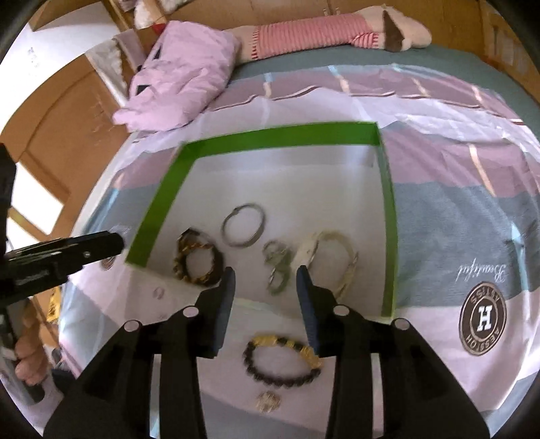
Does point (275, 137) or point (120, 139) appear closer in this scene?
point (275, 137)

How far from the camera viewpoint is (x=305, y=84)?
0.428 meters

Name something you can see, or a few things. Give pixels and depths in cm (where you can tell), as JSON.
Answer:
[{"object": "small gold charm", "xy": [268, 401]}, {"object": "small ring", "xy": [158, 292]}, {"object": "cream watch", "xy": [332, 256], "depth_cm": 20.8}, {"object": "silver bangle", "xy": [243, 225]}]

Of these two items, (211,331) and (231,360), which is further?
(231,360)

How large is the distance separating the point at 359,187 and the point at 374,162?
43 millimetres

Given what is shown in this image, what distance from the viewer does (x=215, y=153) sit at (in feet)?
0.986

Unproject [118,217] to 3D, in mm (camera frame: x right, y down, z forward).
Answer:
(-340, -6, 390)

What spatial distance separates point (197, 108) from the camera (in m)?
0.506

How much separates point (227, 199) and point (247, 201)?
1.30 inches

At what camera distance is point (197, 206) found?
0.311 meters

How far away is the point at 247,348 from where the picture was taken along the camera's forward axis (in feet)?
0.594

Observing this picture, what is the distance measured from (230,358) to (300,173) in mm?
245

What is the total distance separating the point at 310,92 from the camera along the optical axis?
15.35 inches

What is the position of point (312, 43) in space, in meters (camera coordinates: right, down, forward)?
(0.188, -0.730, 0.613)

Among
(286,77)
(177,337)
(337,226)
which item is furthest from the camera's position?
(286,77)

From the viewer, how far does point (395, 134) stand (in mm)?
254

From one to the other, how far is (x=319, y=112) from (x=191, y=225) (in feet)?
0.994

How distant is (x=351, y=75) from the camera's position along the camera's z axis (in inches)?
16.02
